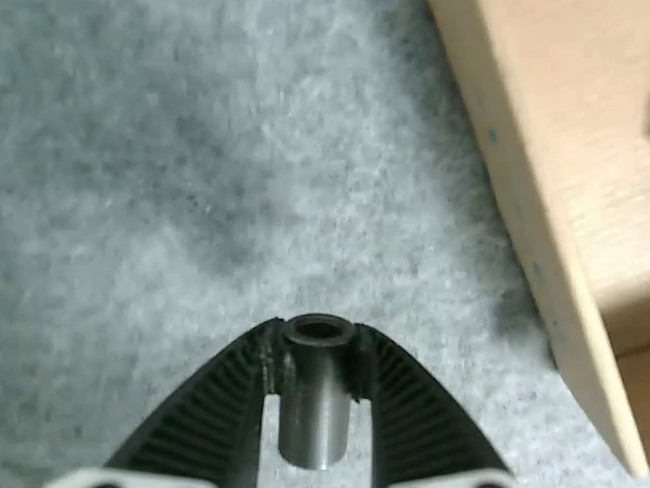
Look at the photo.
camera range to the dark metal sleeve located at <312, 407>	11.7 centimeters
distance camera to the cardboard box located at <541, 172>	10.2 centimeters
the spot at <584, 203> z distance from camera	15.3 centimeters
the spot at <86, 115> depth estimate	15.5 centimeters
depth of the spot at <156, 73>	14.9 centimeters
